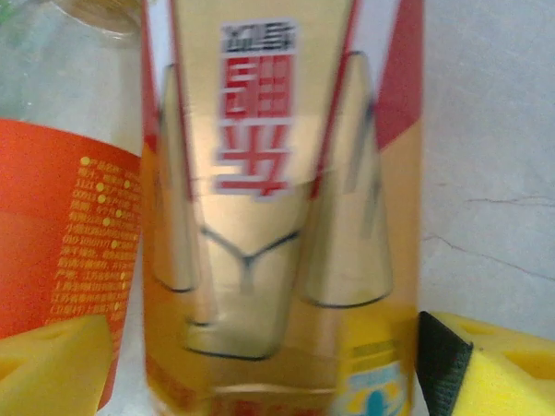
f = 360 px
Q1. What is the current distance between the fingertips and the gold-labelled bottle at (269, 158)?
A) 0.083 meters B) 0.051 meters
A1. B

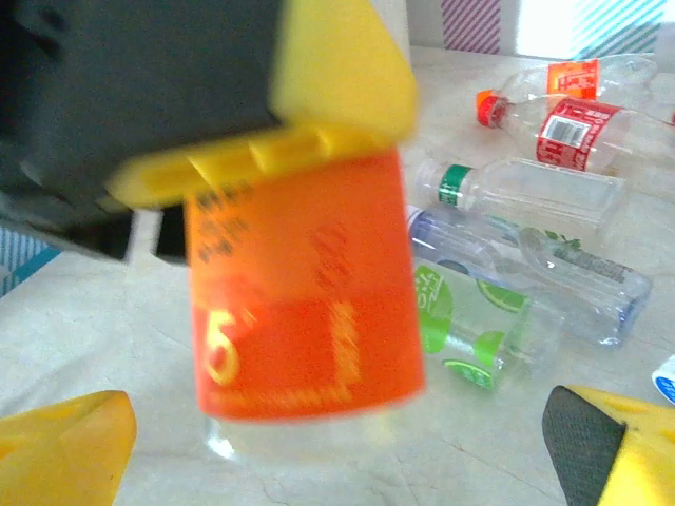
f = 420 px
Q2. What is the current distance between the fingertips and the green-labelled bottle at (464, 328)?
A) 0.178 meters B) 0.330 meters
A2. A

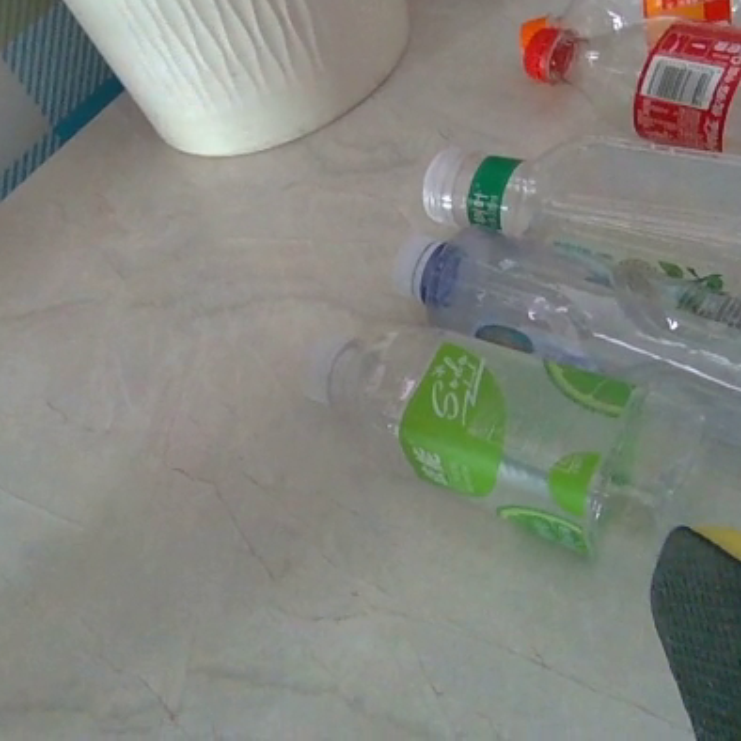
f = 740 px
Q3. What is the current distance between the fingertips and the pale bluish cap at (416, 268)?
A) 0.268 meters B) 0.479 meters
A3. A

